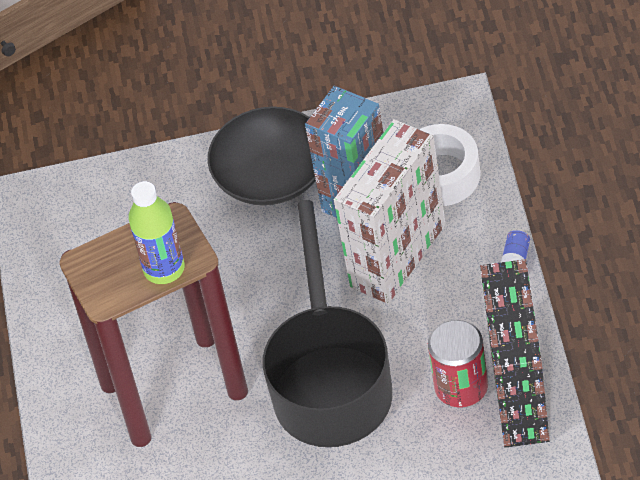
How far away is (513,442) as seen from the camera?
3.923 m

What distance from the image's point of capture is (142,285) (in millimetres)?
3794

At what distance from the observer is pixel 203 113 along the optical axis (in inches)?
213.58

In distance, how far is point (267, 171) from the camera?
4.261 m

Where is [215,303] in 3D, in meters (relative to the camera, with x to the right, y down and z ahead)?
(-0.137, 0.083, 3.848)

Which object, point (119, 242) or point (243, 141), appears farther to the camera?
point (243, 141)

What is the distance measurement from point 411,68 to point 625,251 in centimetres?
58.5

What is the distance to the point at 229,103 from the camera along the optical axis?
543.2 centimetres

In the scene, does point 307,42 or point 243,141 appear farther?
point 307,42

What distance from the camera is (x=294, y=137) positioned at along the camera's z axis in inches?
168.56

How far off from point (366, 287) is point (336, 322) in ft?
0.342

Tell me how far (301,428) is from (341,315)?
6.65 inches

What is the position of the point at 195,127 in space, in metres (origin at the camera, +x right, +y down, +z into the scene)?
(-0.230, -0.208, 5.407)

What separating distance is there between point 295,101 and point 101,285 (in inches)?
65.44

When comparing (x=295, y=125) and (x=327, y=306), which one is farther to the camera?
(x=295, y=125)

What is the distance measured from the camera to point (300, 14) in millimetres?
5544

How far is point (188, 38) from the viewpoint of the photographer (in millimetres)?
5540
